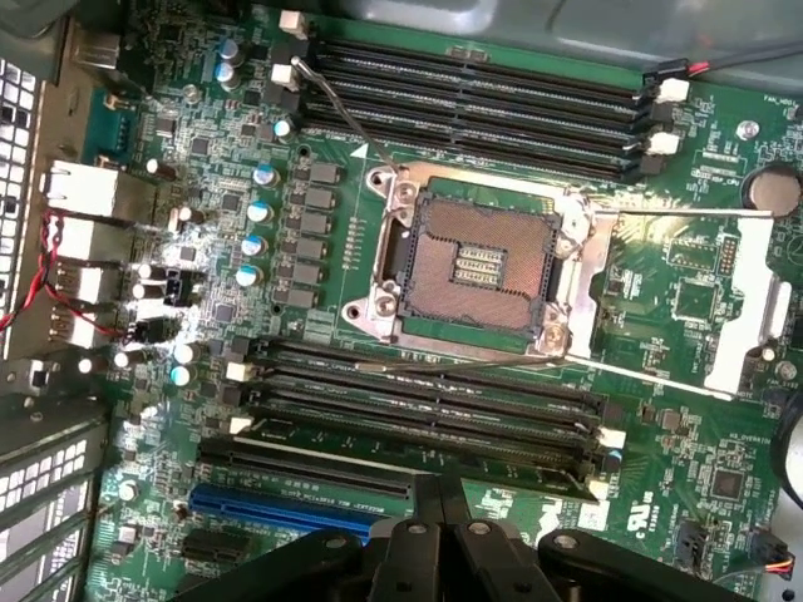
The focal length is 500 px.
need width of the bare CPU socket at (483, 270)
Use inches.
Answer: 3 inches
